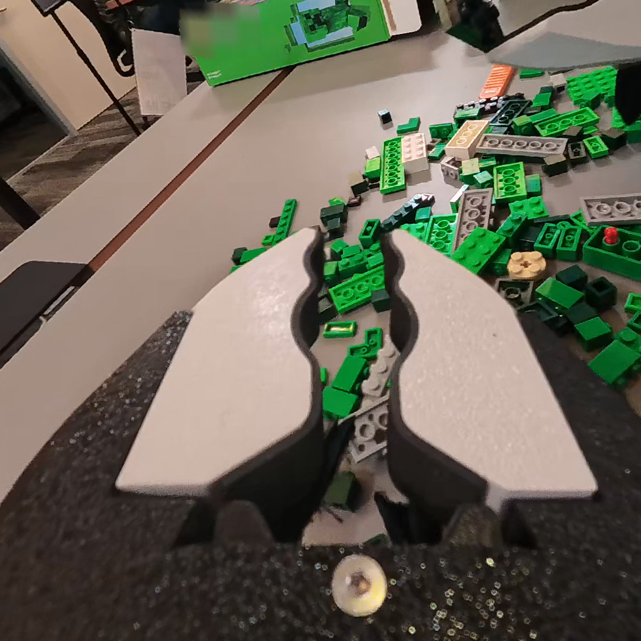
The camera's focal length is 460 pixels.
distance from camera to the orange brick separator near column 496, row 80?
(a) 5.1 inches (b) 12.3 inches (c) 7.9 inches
b
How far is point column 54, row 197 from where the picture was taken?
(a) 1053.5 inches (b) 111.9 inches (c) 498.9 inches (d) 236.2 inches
b
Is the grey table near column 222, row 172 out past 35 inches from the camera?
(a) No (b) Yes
a
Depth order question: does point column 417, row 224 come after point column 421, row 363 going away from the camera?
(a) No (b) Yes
b
